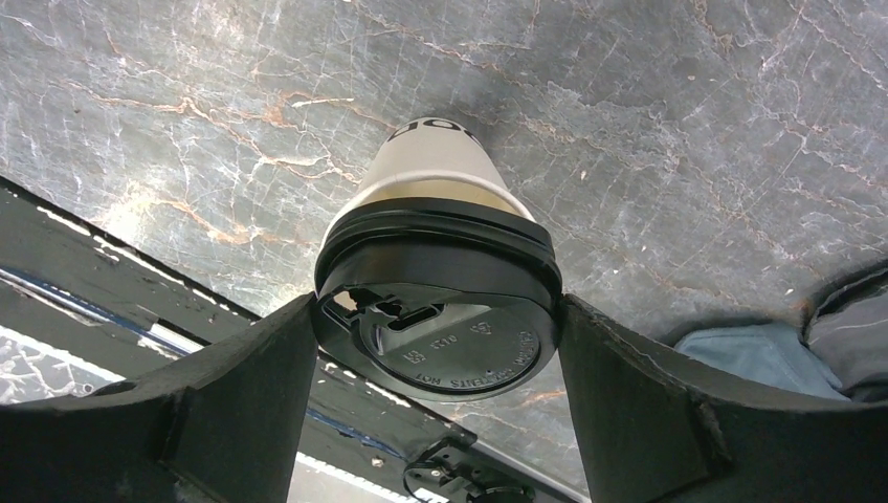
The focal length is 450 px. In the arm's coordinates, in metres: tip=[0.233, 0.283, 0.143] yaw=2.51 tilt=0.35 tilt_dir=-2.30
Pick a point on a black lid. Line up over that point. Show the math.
Black lid: pixel (439, 277)
Going straight down, the gripper lands at: (437, 303)
Error right in the picture ≈ 0.000 m
Error up in the picture ≈ 0.024 m
Picture right, in the arm's axes = (cos(yaw), sin(yaw)) = (cos(2.51), sin(2.51)) = (-0.807, 0.590)
Picture up, in the arm's axes = (-sin(yaw), cos(yaw)) = (-0.590, -0.807)
Move = error right × picture right + error up × picture up = 0.000 × (-0.807, 0.590) + 0.024 × (-0.590, -0.807) = (-0.014, -0.019) m
Target = tip + move = (0.233, 0.283) + (-0.014, -0.019) = (0.219, 0.264) m
Distance to move = √((-0.014)² + (-0.019)²) = 0.024 m
Lined up already (within 0.02 m)? 0.024 ≥ 0.02, so no
